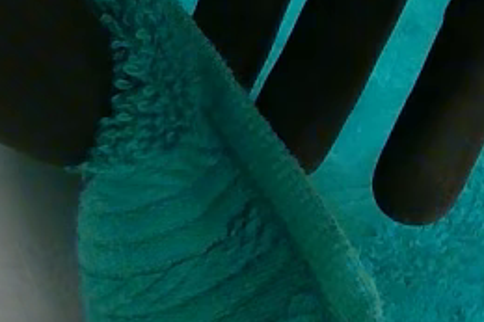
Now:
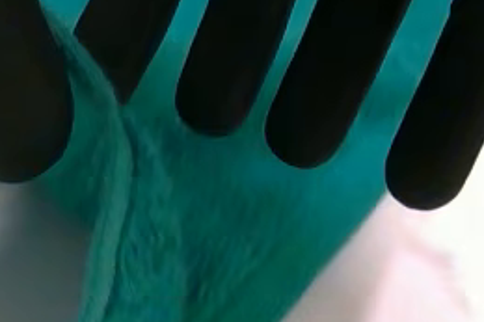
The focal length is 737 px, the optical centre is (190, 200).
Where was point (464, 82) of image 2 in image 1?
moved
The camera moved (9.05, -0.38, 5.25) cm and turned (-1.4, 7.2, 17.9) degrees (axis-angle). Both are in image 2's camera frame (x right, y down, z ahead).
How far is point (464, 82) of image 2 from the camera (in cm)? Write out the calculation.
Same point in image 1: it moved, so can't triangulate
Depth ≈ 13.3 cm
